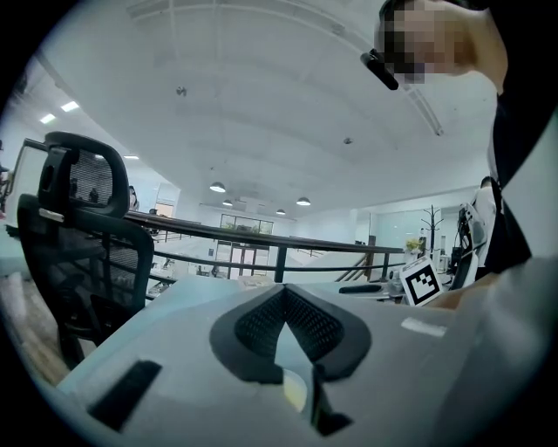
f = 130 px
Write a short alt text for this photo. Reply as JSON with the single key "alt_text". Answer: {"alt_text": "Fisheye view from a gripper over a pale tabletop in a bright, white-ceilinged office, with a person leaning in at the upper right."}
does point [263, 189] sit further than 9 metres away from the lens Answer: No.
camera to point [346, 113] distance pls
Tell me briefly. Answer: It's roughly 2.17 metres from the lens.
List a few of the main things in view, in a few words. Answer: Mesh office chair, table, railing, ceiling lamps, coat stand, person
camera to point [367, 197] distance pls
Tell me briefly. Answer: Its depth is about 3.75 metres.
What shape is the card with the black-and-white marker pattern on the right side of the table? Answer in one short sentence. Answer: The marker card is roughly square.
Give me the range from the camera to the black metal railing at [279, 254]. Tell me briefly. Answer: The depth is 0.96 metres.
